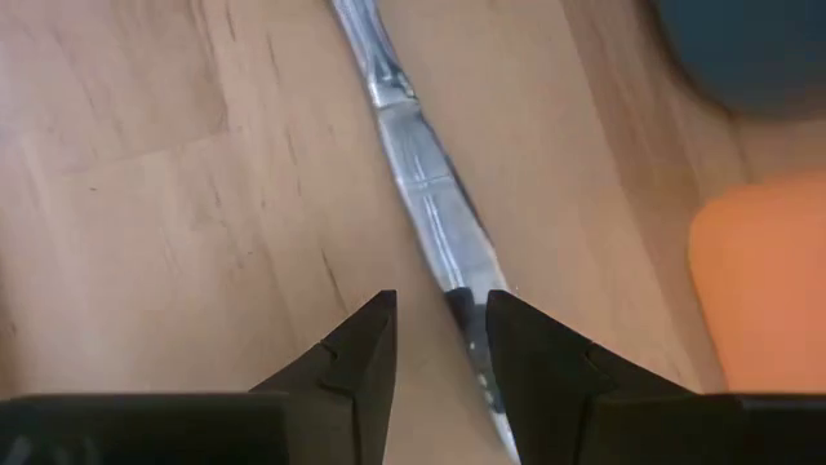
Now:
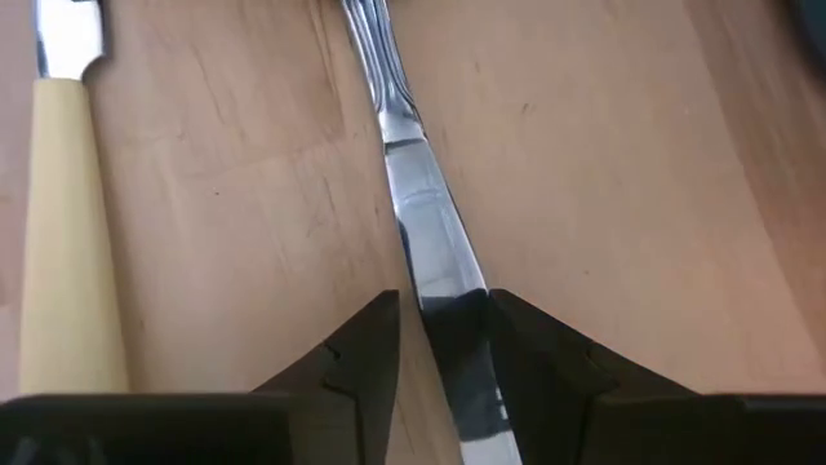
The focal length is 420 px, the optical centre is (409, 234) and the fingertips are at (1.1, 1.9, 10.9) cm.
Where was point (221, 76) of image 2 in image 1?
[96, 69]
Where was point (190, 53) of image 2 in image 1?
[54, 40]
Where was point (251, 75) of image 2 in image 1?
[125, 68]
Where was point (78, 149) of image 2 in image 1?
out of view
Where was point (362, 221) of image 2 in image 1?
[248, 215]
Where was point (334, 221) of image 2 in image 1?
[221, 215]
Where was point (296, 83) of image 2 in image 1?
[175, 75]
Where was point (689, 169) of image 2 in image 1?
[565, 159]
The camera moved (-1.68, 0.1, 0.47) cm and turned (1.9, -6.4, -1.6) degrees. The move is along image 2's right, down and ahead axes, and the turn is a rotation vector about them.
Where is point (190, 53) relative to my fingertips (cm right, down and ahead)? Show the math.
In image 1: (54, 40)
Lens distortion: small
With the camera's turn undone = (54, 40) rotated by (-1.9, 6.4, 1.6) degrees = (137, 63)
Shift in x = 137 - 190 = -53 px
Pixels from centre = 137 - 409 = -272 px
Depth = (focal length · move right - pixels from centre · move ahead) / shift = (420 · (-1.68) - (-272) · 0.47) / (-53) = (-705.6 - (-127.84)) / (-53) = -577.76 / (-53) = 10.9 cm
Right of the camera = (x - centre x) · depth / focal length = (190 - 409) · 10.9 / 420 = -5.7 cm
Down from the camera = (y - centre y) · depth / focal length = (53 - 234) · 10.9 / 420 = -4.7 cm
From the fingertips = (right, down, depth) - fingertips = (-5.7, -4.7, 10.9) - (1.1, 1.9, 10.9) = (-6.8, -6.6, 0.0) cm
If I closed now, would that point be between the fingertips? no
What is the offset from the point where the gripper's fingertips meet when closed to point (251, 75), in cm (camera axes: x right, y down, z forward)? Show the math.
In image 1: (125, 68)
Lens distortion: small
With the camera's turn undone = (125, 68) rotated by (-1.9, 6.4, 1.6) degrees = (196, 87)
Shift in x = 196 - 251 = -55 px
Pixels from centre = 196 - 409 = -213 px
Depth = (focal length · move right - pixels from centre · move ahead) / shift = (420 · (-1.68) - (-213) · 0.47) / (-55) = (-705.6 - (-100.11)) / (-55) = -605.49 / (-55) = 11.0 cm
Right of the camera = (x - centre x) · depth / focal length = (251 - 409) · 11.0 / 420 = -4.1 cm
Down from the camera = (y - centre y) · depth / focal length = (75 - 234) · 11.0 / 420 = -4.2 cm
From the fingertips = (right, down, depth) - fingertips = (-4.1, -4.2, 11.0) - (1.1, 1.9, 10.9) = (-5.2, -6.1, 0.1) cm
If I closed now, would that point be between the fingertips? no
